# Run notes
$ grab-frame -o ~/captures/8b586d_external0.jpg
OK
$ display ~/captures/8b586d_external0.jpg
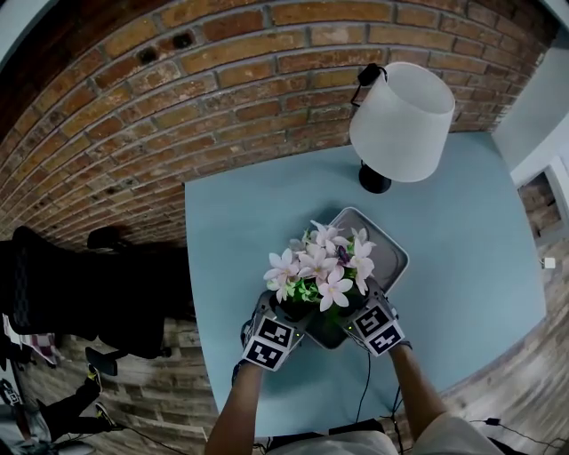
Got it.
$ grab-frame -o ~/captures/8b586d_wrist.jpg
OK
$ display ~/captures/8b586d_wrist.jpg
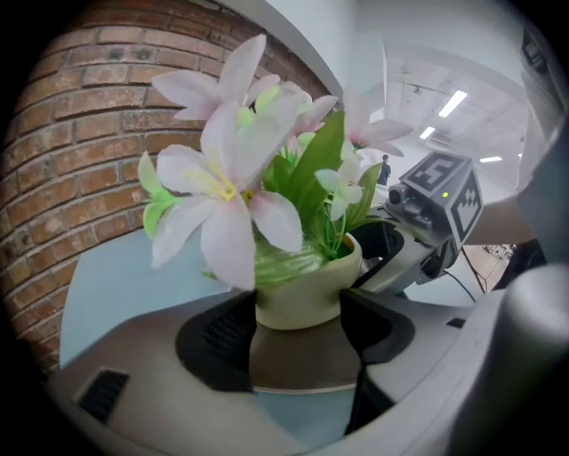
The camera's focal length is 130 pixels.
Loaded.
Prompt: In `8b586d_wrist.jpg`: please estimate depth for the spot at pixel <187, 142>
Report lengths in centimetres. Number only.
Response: 26.5

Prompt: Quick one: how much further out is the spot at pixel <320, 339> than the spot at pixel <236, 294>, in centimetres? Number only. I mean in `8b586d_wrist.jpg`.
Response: 2.7

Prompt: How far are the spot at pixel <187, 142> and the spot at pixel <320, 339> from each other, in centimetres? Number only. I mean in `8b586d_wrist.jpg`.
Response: 46.6

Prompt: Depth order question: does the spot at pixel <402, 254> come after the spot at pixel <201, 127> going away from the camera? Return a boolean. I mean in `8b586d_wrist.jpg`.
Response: false

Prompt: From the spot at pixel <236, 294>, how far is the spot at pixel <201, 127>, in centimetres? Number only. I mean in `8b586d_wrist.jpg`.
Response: 42.1

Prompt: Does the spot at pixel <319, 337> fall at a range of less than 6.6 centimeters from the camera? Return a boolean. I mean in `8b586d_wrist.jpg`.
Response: false

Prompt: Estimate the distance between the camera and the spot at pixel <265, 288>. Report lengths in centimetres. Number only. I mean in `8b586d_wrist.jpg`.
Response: 8.8

